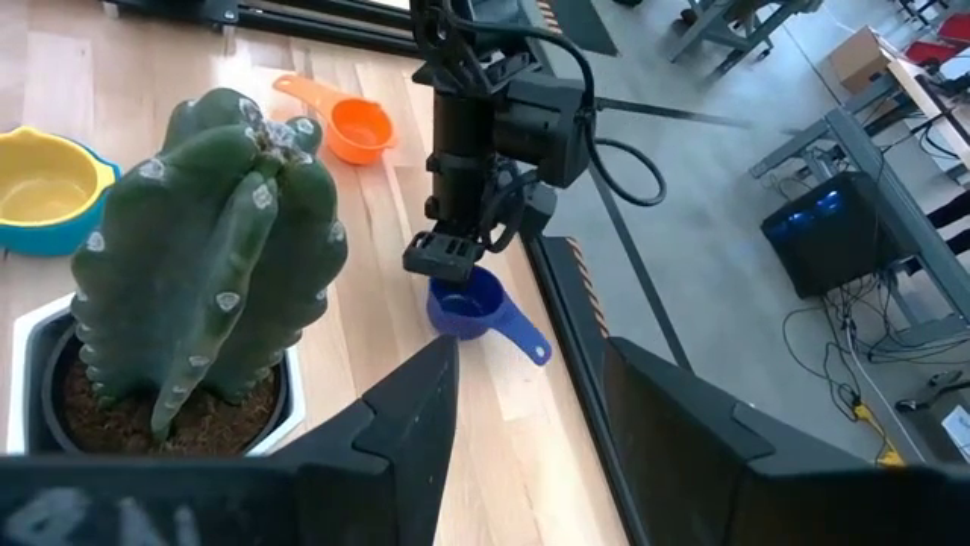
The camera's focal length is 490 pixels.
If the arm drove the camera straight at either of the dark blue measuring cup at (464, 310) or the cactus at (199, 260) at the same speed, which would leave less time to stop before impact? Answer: the cactus
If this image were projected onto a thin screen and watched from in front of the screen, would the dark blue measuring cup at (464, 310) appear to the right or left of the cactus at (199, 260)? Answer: right
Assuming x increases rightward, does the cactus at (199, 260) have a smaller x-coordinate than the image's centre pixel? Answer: yes
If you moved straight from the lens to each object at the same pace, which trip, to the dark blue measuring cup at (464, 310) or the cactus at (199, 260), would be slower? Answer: the dark blue measuring cup
